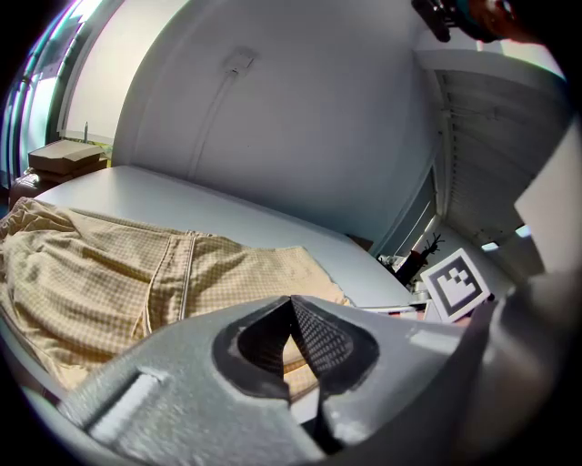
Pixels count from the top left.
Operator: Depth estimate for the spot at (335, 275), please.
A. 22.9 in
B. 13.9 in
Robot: B
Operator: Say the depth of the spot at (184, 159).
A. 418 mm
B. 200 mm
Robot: A
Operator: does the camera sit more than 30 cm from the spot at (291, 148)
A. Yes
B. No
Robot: A
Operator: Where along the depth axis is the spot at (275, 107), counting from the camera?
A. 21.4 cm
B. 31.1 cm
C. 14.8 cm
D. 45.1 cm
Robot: D
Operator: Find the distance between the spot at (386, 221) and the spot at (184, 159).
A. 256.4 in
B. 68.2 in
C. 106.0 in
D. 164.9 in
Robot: B
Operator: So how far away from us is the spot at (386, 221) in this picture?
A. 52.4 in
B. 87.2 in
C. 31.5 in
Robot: A
